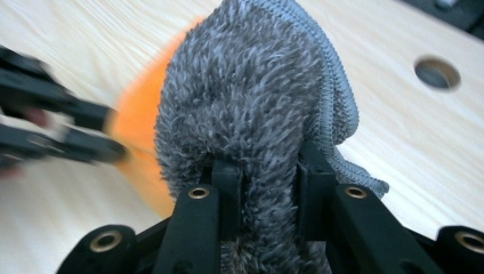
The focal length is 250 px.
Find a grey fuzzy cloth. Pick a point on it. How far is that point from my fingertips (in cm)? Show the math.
Where the fingertips would meet: at (261, 155), depth: about 11.2 cm
Grey fuzzy cloth: at (251, 96), depth: about 7.9 cm
Forward = object depth - fingertip depth = 7.9 - 11.2 = -3.3 cm
Right of the fingertips: about -0.6 cm
Down from the fingertips: about -2.1 cm
Straight-line distance = sqrt(forward^2 + right^2 + down^2) = sqrt((-3.3)^2 + (-0.6)^2 + (-2.1)^2) = 4.0 cm
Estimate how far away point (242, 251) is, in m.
0.09
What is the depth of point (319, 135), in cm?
9.7
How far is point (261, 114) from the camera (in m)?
0.08
